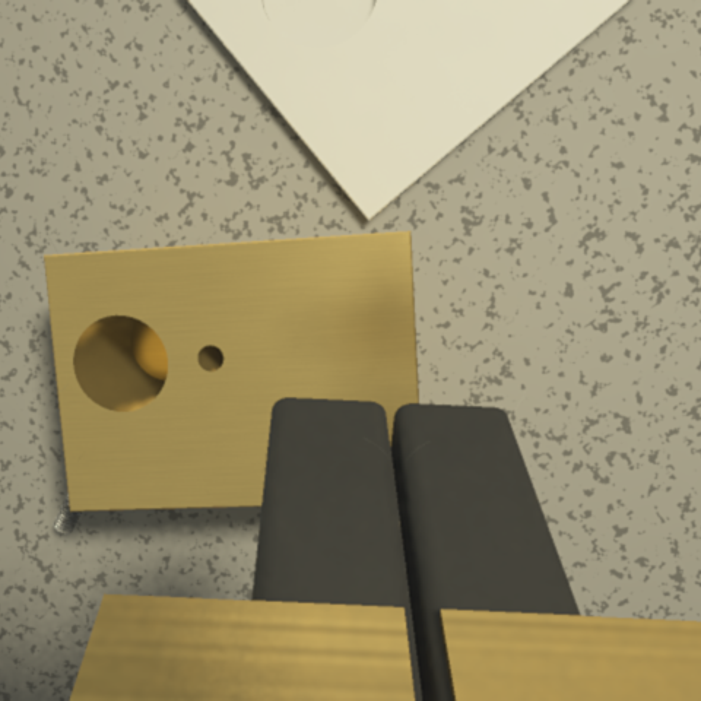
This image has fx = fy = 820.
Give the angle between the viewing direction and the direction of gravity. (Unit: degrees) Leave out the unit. 8
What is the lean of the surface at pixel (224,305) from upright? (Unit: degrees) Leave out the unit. 90
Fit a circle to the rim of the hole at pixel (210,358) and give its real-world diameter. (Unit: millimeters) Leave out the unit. 8
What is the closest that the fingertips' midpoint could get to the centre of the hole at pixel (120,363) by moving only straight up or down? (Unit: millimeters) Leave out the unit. 76
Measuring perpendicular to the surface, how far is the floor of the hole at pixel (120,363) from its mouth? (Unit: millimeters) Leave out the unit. 51
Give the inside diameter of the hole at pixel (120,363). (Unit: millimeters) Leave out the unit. 28
